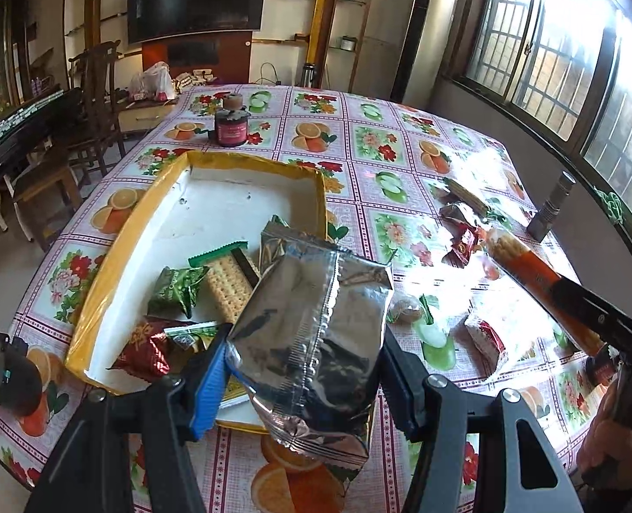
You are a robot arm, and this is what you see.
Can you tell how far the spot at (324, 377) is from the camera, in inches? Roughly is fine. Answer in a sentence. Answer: The distance between the lens and the spot at (324, 377) is 4 in.
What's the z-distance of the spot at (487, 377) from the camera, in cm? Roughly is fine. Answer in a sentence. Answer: The distance between the lens and the spot at (487, 377) is 21 cm.
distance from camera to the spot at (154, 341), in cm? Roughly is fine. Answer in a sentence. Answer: In camera coordinates, the spot at (154, 341) has a depth of 16 cm.
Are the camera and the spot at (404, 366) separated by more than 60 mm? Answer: Yes
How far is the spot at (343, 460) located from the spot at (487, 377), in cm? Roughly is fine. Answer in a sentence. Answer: A straight line from the spot at (343, 460) to the spot at (487, 377) would be 22 cm long.
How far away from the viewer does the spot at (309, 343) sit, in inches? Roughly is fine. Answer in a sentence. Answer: The spot at (309, 343) appears at a camera distance of 4 in.
